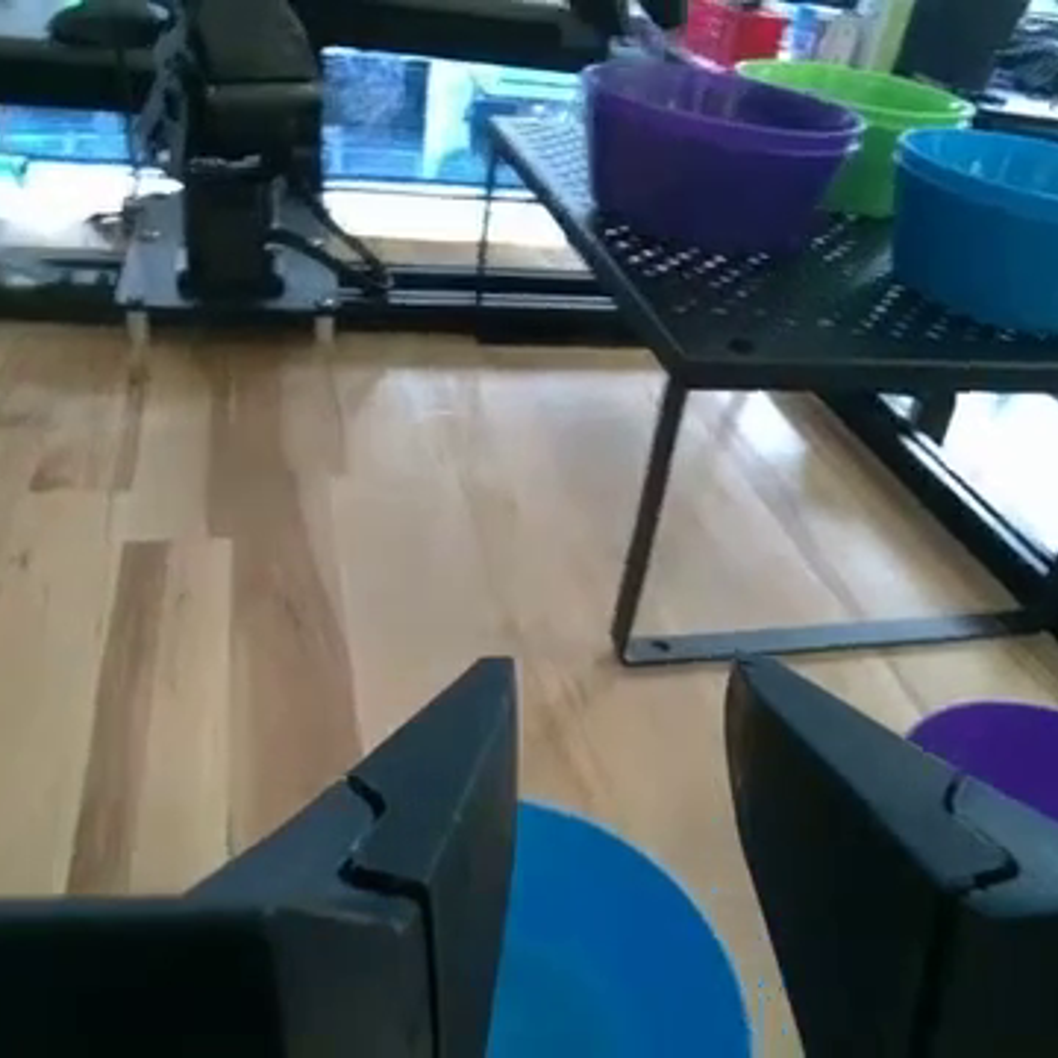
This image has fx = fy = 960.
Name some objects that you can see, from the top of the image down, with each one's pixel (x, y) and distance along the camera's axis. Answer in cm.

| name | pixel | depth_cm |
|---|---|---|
| green plastic bowl | [889, 104] | 50.6 |
| purple plastic bowl | [715, 163] | 36.7 |
| blue plastic bowl | [603, 953] | 25.9 |

